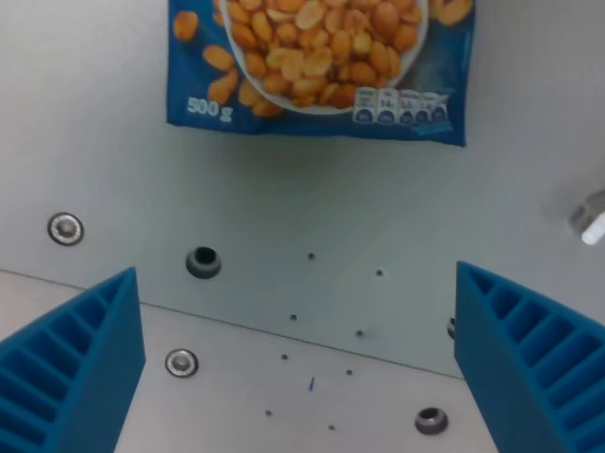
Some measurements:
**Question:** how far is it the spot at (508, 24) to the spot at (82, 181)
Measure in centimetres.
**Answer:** 21.3

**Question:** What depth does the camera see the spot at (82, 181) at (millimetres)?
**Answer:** 389

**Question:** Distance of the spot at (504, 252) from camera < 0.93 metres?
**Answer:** yes

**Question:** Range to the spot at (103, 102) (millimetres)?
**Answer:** 374

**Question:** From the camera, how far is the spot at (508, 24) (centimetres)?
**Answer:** 35.9

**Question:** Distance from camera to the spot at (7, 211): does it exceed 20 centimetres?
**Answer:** yes

